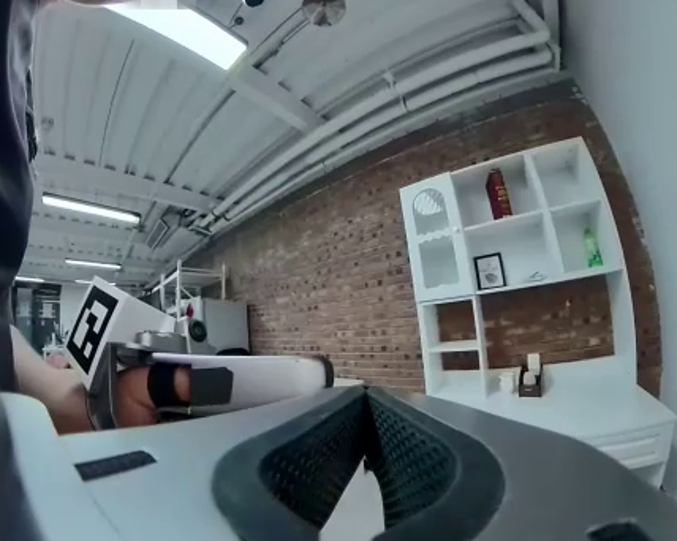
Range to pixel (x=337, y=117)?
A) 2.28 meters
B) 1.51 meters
B

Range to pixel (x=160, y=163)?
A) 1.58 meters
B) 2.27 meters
B

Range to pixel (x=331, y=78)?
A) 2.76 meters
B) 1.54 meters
B

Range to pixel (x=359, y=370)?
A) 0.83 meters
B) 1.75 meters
B

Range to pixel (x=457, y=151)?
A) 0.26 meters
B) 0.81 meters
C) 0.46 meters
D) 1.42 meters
D

